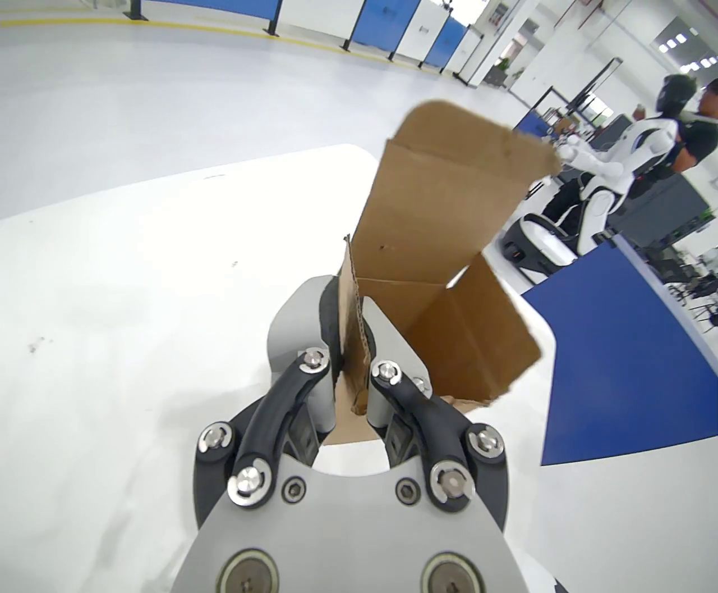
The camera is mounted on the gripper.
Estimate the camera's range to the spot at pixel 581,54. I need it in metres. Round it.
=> That's 4.22 metres.
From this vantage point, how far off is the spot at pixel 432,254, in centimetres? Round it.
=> It's about 14 centimetres away.
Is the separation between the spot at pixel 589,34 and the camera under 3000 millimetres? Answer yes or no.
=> No
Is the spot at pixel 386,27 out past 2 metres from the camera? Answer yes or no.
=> Yes
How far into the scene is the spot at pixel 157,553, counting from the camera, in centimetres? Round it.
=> It's 16 centimetres away.
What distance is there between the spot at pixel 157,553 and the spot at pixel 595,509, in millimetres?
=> Estimated: 2023 millimetres.
